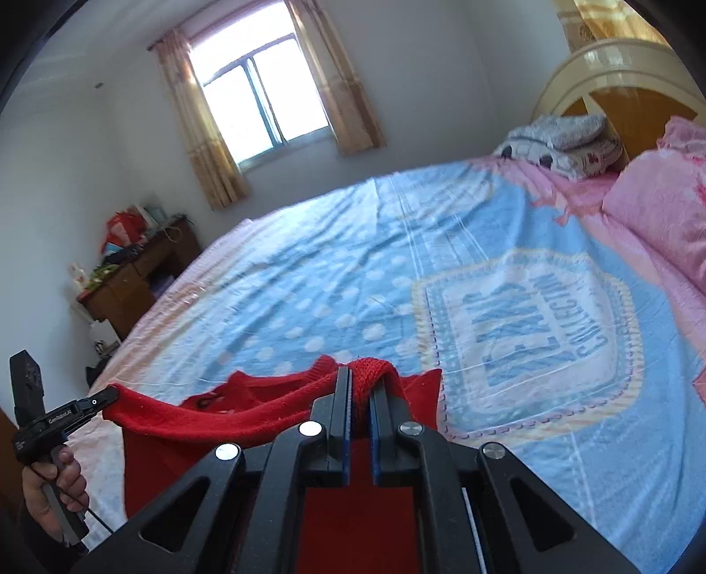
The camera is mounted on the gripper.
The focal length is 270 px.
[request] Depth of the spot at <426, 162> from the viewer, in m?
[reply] I'd estimate 1.726 m.
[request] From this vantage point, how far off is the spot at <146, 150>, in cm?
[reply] About 167.3 cm from the camera.
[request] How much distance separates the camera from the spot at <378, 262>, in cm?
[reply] Close to 51.0 cm.
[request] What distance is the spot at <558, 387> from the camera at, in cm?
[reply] 20.5 cm or so.
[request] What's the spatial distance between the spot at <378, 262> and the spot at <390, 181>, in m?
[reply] About 0.703 m.
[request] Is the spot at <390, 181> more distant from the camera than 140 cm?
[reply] No.
